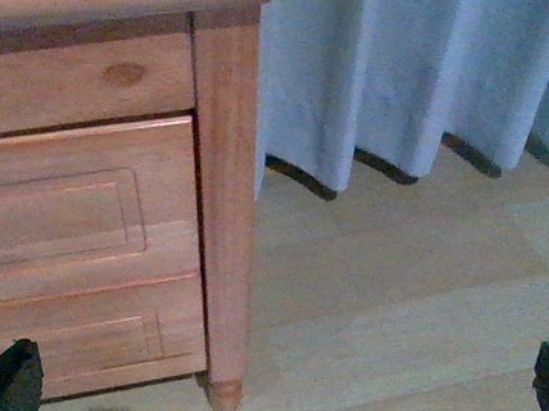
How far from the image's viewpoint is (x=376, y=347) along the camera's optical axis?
742 millimetres

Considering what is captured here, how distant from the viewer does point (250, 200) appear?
42.9 cm

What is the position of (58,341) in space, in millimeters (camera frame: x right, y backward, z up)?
(-176, -483, -111)

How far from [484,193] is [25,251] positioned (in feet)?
2.389

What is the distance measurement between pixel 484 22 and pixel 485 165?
26.2 cm

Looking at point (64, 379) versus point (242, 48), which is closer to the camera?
point (242, 48)

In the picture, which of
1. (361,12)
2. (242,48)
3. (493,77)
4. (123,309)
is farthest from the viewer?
(493,77)

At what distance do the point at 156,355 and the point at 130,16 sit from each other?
0.333 meters

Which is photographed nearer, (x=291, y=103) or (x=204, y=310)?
(x=204, y=310)

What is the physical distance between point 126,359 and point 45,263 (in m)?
0.154

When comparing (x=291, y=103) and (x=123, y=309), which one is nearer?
(x=123, y=309)

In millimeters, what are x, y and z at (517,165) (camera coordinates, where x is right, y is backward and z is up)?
(384, -993, 62)

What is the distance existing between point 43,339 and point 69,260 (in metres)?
0.098

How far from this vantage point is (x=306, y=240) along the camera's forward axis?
0.860m

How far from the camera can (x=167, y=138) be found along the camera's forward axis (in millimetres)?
372

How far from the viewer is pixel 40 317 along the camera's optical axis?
456 mm

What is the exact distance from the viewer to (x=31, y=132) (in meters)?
0.348

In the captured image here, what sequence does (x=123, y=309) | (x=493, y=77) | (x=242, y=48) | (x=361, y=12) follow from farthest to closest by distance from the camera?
(x=493, y=77)
(x=361, y=12)
(x=123, y=309)
(x=242, y=48)

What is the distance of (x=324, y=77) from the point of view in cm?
80.2

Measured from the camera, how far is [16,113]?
332 mm

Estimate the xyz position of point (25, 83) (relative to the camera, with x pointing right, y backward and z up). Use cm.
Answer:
(-13.4, -32.1, 6.6)

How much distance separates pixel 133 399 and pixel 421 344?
0.350 metres

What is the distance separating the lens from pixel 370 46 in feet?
2.586
